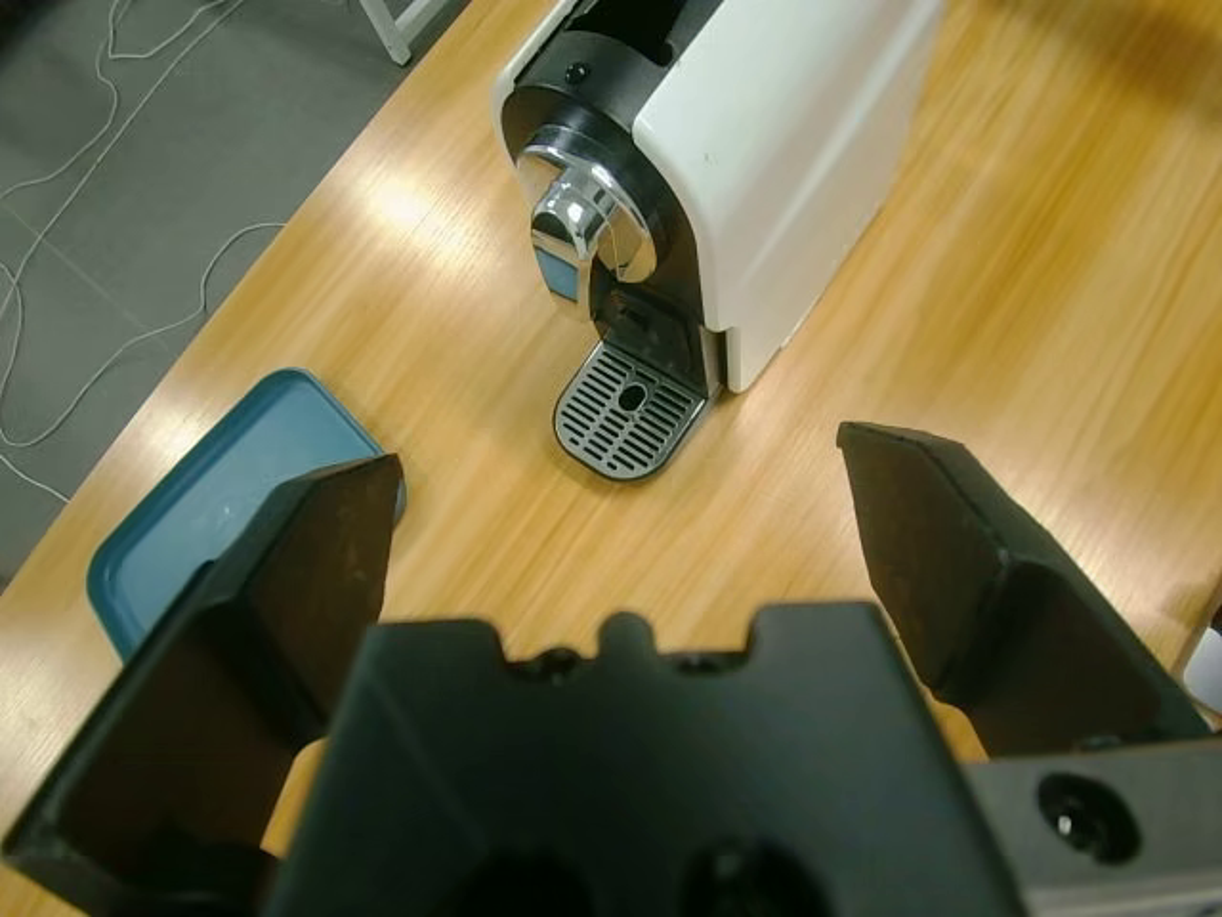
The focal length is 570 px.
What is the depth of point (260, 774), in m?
0.08
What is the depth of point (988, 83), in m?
0.39
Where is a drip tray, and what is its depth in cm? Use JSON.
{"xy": [625, 415], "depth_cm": 35.6}
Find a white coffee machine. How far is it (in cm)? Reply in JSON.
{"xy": [707, 148], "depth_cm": 18.6}
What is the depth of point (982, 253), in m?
0.36
